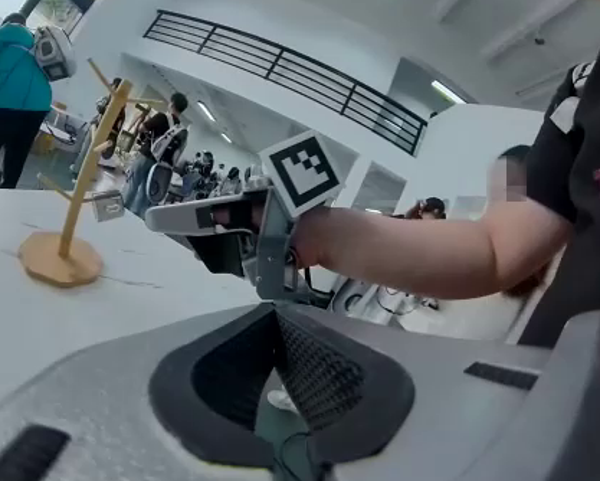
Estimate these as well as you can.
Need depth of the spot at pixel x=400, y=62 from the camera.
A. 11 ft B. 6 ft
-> A
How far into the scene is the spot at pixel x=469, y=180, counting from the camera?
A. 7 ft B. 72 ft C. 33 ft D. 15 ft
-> A
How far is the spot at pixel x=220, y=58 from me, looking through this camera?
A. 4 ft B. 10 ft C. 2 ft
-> B
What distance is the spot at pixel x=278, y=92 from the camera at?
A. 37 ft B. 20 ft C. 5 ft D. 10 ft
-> D
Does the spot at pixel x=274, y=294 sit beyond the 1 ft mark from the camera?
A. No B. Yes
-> A
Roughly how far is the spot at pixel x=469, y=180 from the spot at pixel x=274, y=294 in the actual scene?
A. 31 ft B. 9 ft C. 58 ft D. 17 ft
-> B
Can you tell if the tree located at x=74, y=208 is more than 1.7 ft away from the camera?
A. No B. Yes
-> A
